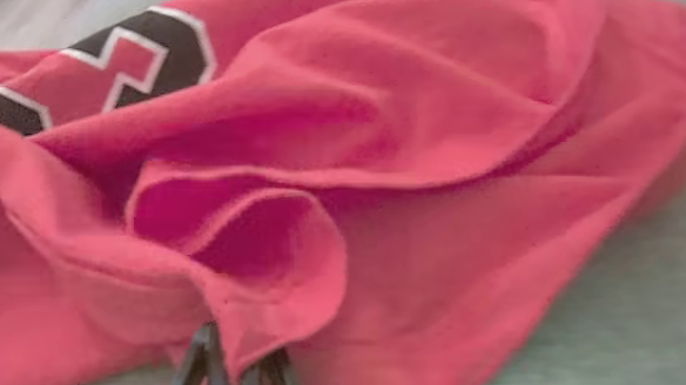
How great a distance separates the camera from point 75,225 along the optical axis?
0.428 feet

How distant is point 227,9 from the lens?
202 millimetres

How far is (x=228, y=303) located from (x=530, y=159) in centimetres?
9.4

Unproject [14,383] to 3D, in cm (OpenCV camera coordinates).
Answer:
(-8.0, 4.6, 12.6)

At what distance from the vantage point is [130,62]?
0.630ft

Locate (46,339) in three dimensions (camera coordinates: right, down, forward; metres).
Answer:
(-0.075, 0.037, 0.133)

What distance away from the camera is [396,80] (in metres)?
0.18

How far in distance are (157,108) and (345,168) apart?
0.06 metres

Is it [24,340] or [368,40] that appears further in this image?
[368,40]

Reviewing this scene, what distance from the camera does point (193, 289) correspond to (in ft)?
0.37

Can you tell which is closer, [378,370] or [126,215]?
[378,370]

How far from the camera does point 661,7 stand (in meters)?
0.21

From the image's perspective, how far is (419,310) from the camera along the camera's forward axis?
135 mm

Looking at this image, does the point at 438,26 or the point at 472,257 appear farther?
the point at 438,26

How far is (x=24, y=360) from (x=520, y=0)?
0.725ft

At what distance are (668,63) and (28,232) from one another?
18.2 cm

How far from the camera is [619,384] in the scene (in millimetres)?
120

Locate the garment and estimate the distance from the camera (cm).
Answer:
(240,128), 16.9 cm
